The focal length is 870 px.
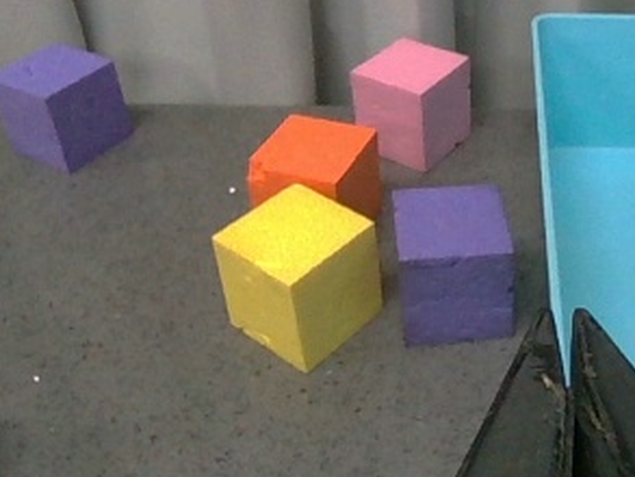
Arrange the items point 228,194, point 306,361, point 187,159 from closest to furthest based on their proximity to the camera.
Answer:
point 306,361 < point 228,194 < point 187,159

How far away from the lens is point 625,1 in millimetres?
616

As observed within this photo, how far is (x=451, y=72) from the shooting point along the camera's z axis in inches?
22.56

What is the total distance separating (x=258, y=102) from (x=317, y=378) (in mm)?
295

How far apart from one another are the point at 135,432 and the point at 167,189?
0.204 metres

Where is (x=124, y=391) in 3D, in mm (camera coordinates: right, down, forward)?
(-94, 75, 465)

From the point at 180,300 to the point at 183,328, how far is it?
24 millimetres

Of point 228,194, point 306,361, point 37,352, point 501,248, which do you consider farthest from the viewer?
point 228,194

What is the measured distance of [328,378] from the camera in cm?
45.0

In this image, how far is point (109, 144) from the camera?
649mm

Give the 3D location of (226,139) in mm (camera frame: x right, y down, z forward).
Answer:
(-65, -73, 644)

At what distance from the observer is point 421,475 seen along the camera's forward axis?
398mm

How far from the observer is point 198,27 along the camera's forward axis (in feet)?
2.142

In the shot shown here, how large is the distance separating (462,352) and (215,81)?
0.330m

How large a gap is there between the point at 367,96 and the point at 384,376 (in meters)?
0.217

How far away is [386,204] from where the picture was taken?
0.560 meters

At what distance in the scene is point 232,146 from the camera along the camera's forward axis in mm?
635

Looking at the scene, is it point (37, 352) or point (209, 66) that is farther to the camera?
point (209, 66)

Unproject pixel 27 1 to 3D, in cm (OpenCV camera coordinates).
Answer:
(-20.9, -17.4, 65.3)

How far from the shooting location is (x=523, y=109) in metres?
0.642

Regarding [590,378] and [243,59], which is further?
[243,59]

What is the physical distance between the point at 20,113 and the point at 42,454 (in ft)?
0.904

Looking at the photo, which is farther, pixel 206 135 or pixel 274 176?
pixel 206 135
